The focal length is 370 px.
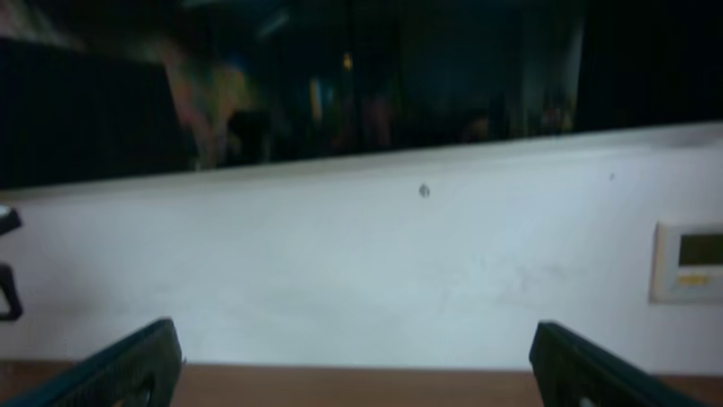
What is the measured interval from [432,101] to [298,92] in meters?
0.222

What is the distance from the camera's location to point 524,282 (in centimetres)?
60.4

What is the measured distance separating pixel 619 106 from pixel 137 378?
0.662 m

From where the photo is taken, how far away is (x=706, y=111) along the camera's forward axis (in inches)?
20.51

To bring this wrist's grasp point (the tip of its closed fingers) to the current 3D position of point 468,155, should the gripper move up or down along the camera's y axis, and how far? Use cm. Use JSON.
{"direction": "up", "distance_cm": 10.9}

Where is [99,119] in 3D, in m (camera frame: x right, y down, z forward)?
(-0.488, -0.157, 0.687)

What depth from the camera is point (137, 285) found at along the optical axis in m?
0.742

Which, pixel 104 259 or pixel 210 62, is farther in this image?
pixel 104 259

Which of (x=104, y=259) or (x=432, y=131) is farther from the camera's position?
(x=104, y=259)

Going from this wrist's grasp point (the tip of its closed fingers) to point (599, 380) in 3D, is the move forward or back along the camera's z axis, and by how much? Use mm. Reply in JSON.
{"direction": "back", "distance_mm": 25}

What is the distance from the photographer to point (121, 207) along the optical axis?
70.4 centimetres

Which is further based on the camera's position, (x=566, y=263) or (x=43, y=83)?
(x=43, y=83)

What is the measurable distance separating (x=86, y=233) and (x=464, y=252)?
2.418ft

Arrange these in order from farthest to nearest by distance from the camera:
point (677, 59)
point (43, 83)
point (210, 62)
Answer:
point (43, 83), point (210, 62), point (677, 59)

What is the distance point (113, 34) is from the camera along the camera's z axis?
0.648 metres

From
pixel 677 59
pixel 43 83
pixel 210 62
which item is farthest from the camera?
pixel 43 83

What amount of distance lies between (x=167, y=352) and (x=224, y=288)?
0.669m

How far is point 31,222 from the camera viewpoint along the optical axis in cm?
75.0

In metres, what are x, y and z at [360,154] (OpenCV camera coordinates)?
(0.005, -0.082, 0.625)

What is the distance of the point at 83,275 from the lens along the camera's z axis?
0.760m

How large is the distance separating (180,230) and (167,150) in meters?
0.150

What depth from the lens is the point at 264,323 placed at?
2.330 feet

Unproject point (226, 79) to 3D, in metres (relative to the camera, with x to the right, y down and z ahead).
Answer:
(-0.229, -0.213, 0.635)

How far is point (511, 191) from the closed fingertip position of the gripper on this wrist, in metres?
0.537

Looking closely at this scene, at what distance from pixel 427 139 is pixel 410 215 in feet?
0.419

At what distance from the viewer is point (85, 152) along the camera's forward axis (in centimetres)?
70.7

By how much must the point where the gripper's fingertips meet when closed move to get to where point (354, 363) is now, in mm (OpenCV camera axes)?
(-7, 271, 600)
